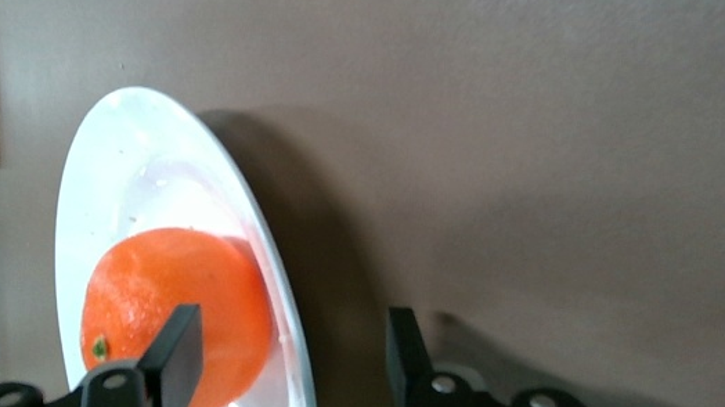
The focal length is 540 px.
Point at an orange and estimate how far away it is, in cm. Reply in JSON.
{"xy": [159, 269], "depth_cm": 17.9}
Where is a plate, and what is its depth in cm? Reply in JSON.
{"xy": [144, 168], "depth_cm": 25.8}
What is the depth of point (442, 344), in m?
0.160
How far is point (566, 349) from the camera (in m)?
0.133
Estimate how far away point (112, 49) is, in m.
0.321
